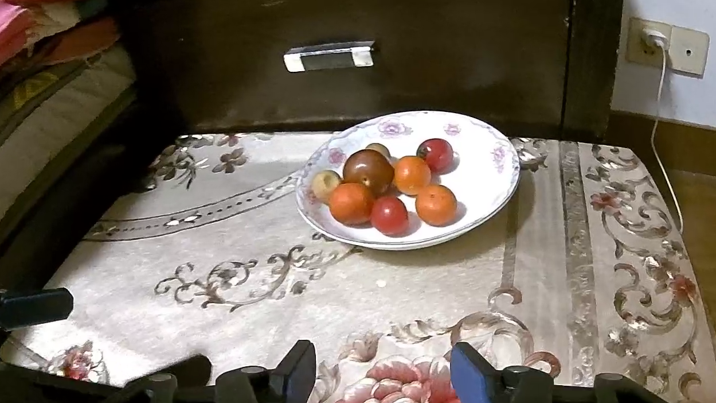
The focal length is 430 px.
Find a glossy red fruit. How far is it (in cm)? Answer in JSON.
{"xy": [437, 152], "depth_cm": 34.7}
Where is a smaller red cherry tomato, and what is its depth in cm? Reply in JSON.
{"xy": [389, 214], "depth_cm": 30.4}
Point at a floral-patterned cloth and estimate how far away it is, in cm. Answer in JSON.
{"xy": [577, 282], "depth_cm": 26.6}
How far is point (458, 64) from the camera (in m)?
0.363
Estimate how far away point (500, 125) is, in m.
0.398
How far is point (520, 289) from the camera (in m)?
0.272
